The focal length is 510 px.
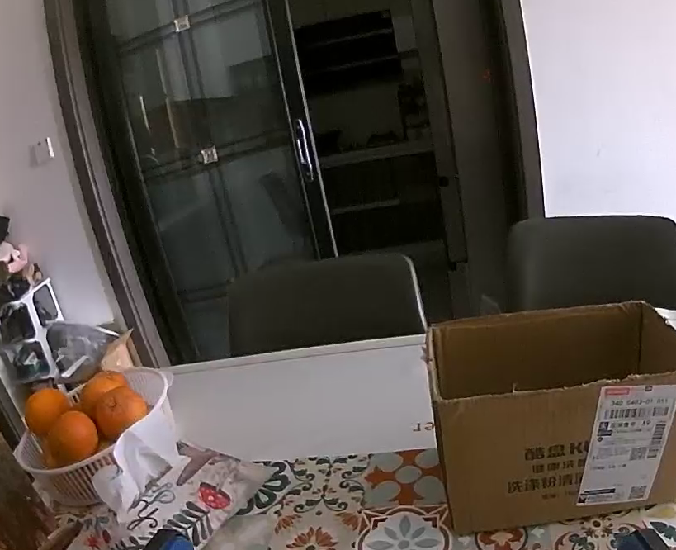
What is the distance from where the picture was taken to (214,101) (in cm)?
170.3

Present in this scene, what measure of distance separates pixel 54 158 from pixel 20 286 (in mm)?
501

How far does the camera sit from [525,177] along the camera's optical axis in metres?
1.509

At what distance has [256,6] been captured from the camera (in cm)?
155.6

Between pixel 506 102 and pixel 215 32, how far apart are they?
1.010 meters

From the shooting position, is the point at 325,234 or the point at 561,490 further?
the point at 325,234

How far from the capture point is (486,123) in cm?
167.6

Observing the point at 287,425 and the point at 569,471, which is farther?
the point at 287,425

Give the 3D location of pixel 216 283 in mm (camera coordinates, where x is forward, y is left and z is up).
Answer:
(1955, 473, -22)

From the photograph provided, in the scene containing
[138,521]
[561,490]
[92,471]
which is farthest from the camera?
[92,471]

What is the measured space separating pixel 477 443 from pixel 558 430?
0.067 metres

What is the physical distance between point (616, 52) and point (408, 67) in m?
1.972

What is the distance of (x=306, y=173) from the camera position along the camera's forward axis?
1.718 metres

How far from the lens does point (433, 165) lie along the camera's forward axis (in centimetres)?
334.9

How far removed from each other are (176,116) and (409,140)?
1930 millimetres

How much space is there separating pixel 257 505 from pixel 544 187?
134.5 cm

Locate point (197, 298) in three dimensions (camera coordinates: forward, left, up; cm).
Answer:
(198.6, 56.1, -7.7)

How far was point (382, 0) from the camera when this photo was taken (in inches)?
117.49

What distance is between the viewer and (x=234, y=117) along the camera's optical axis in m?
1.712

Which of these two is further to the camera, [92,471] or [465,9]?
[465,9]

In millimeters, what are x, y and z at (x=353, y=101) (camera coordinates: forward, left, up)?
(3295, -77, 1174)

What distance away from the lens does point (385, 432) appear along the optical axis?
600 millimetres

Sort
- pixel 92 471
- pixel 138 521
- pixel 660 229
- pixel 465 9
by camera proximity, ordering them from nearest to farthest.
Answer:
1. pixel 138 521
2. pixel 92 471
3. pixel 660 229
4. pixel 465 9
